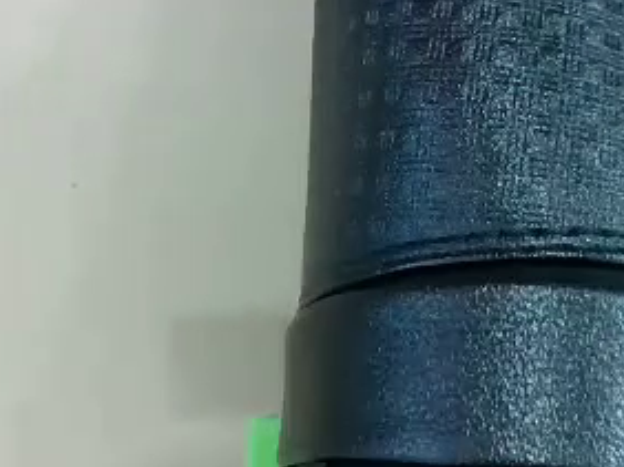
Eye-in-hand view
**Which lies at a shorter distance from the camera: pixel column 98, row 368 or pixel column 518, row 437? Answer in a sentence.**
It looks like pixel column 518, row 437 is nearer.

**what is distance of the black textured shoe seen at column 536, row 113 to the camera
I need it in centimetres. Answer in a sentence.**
It's roughly 8.9 cm from the lens.

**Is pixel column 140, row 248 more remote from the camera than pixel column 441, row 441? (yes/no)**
Yes.

